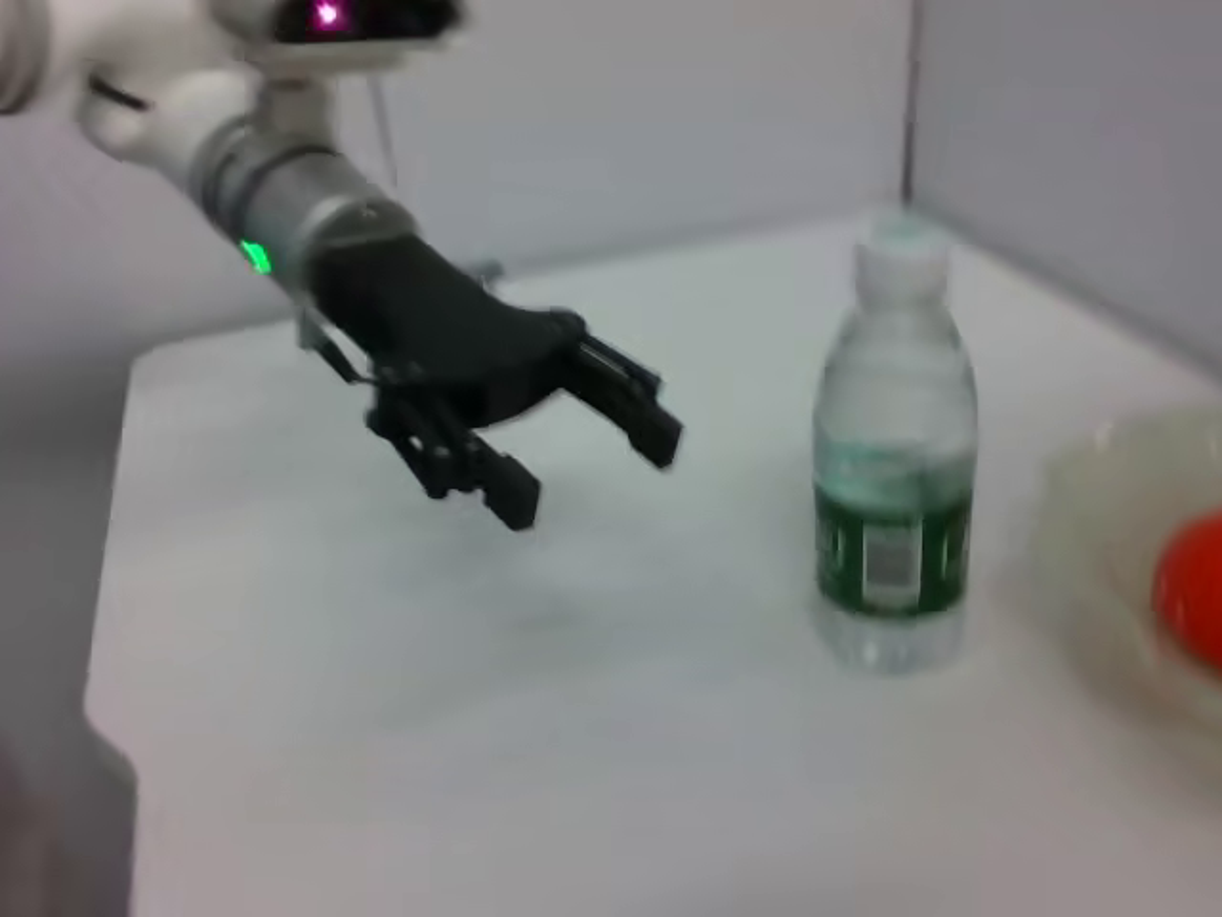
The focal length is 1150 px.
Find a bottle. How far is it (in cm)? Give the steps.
Position in the image: (898, 396)
Opposite edges: (816, 444), (976, 444)
Size in the image = 976 − 816 = 160 px
Physical size ≈ 5.8 cm
Depth = focal length × physical size ÷ size in the image = 1150 × 5.8 ÷ 160 = 41.7 cm
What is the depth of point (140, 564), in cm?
58.5
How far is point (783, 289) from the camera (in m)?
0.820
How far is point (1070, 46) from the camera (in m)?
0.717
